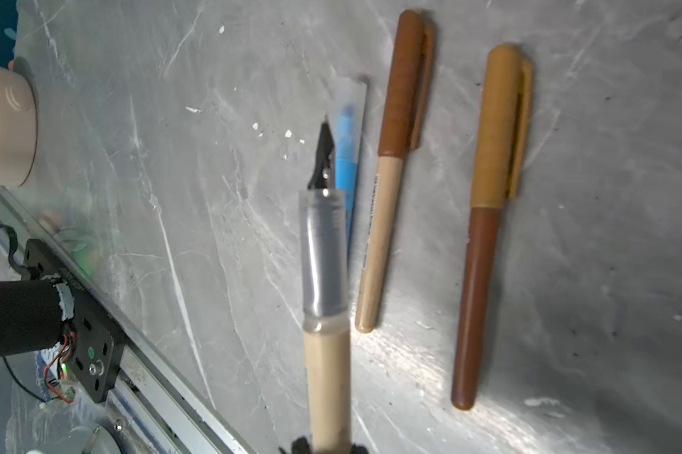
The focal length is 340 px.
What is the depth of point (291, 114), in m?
0.194
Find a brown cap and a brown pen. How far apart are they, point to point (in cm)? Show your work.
Brown cap: pixel (416, 34), depth: about 14.5 cm
Brown pen: pixel (507, 90), depth: about 12.7 cm
Offset in the image plane: about 4.3 cm
Depth offset = 14.5 - 12.7 = 1.8 cm
Straight-line distance = sqrt(offset in the image plane^2 + depth offset^2) = sqrt(4.3^2 + 1.8^2) = 4.7 cm
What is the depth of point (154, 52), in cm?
26.0
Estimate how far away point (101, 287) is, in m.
0.313
